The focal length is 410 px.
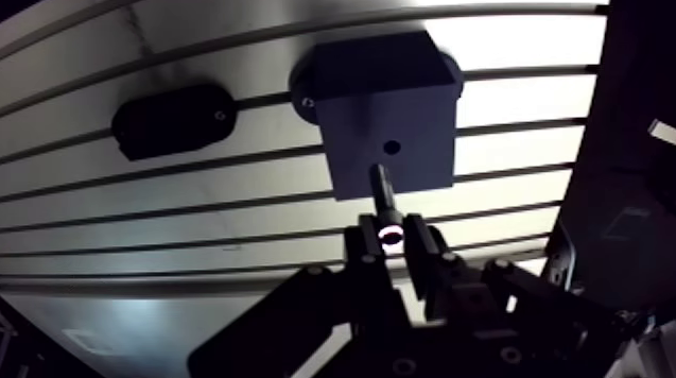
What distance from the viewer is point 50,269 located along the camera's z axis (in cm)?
44.0

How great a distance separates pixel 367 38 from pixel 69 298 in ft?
1.692

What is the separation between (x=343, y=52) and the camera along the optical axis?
23.8cm

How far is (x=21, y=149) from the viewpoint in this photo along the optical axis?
0.977 feet

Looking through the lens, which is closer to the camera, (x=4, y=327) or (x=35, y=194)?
(x=35, y=194)

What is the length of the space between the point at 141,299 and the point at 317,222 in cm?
26.3

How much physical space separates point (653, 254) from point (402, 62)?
298.7 centimetres

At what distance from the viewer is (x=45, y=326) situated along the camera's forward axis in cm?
54.6

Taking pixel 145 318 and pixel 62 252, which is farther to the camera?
pixel 145 318

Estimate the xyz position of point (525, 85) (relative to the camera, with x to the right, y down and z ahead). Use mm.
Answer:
(141, -77, 274)

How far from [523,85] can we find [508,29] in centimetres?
4.9

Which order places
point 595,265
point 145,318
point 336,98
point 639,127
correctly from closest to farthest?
1. point 336,98
2. point 145,318
3. point 639,127
4. point 595,265

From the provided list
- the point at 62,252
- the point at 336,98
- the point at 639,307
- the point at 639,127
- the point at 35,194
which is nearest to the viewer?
the point at 336,98

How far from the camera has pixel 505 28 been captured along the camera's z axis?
9.57 inches

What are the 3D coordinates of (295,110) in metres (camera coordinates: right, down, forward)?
(-0.029, -0.054, 0.277)

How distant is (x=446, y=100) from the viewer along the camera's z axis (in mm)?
204

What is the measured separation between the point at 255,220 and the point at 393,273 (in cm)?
15.7

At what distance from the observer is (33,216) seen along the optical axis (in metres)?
0.365

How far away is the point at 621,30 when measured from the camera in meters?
1.142

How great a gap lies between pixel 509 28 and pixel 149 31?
24.3 centimetres

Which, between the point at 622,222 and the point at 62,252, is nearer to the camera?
the point at 62,252

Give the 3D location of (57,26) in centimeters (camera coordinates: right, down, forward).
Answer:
(-20.4, -12.1, 22.9)

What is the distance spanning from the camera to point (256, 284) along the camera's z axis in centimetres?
44.4
